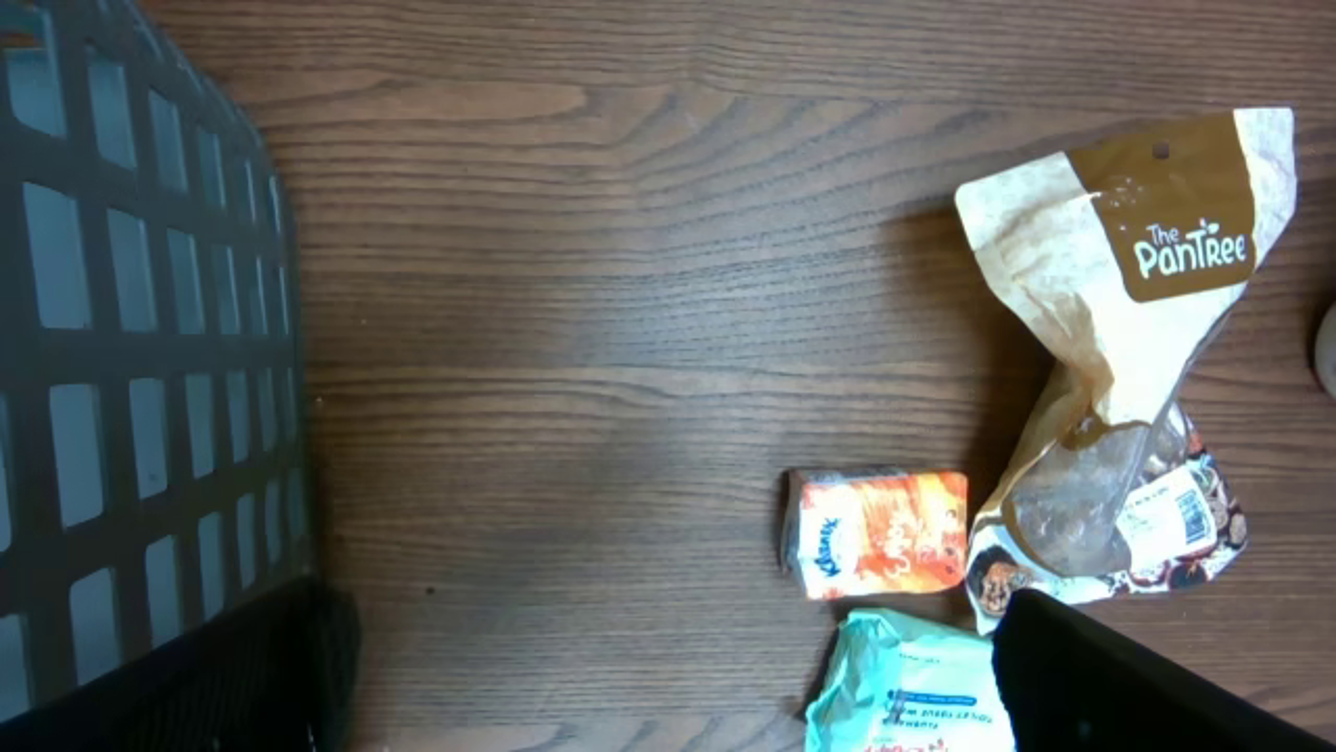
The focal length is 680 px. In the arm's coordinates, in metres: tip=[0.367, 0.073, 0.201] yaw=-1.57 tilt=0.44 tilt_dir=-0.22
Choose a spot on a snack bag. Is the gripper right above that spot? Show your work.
Snack bag: pixel (873, 521)
Going straight down, the gripper lands at: (617, 441)
Gap right in the image ≈ 0.109 m
Gap up in the image ≈ -0.031 m
Image right, in the arm's axes = (cos(yaw), sin(yaw)) = (cos(-1.57), sin(-1.57)) = (0.001, -1.000)
Image up, in the arm's axes = (-sin(yaw), cos(yaw)) = (1.000, 0.001)
Move = gap right × image right + gap up × image up = 0.109 × (0.001, -1.000) + (-0.031) × (1.000, 0.001) = (-0.031, -0.109) m
Target = tip + move = (0.367, 0.073) + (-0.031, -0.109) = (0.336, -0.036) m
Length of the move = √((-0.031)² + (-0.109)²) = 0.113 m
Lined up (within 0.02 m)? 0.113 ≥ 0.02, so no
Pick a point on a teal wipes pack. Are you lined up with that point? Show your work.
Teal wipes pack: pixel (907, 700)
Going straight down, the gripper lands at: (617, 441)
Gap right in the image ≈ 0.126 m
Gap up in the image ≈ -0.110 m
Image right, in the arm's axes = (cos(yaw), sin(yaw)) = (cos(-1.57), sin(-1.57)) = (0.001, -1.000)
Image up, in the arm's axes = (-sin(yaw), cos(yaw)) = (1.000, 0.001)
Move = gap right × image right + gap up × image up = 0.126 × (0.001, -1.000) + (-0.110) × (1.000, 0.001) = (-0.110, -0.126) m
Target = tip + move = (0.367, 0.073) + (-0.110, -0.126) = (0.257, -0.053) m
Length of the move = √((-0.110)² + (-0.126)²) = 0.167 m
Lined up (within 0.02 m)? 0.167 ≥ 0.02, so no
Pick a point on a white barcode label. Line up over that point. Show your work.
White barcode label: pixel (1165, 525)
Going straight down, the gripper lands at: (617, 441)
Gap right in the image ≈ 0.246 m
Gap up in the image ≈ -0.034 m
Image right, in the arm's axes = (cos(yaw), sin(yaw)) = (cos(-1.57), sin(-1.57)) = (0.001, -1.000)
Image up, in the arm's axes = (-sin(yaw), cos(yaw)) = (1.000, 0.001)
Move = gap right × image right + gap up × image up = 0.246 × (0.001, -1.000) + (-0.034) × (1.000, 0.001) = (-0.034, -0.246) m
Target = tip + move = (0.367, 0.073) + (-0.034, -0.246) = (0.333, -0.173) m
Length of the move = √((-0.034)² + (-0.246)²) = 0.248 m
Lined up already (within 0.02 m)? 0.248 ≥ 0.02, so no
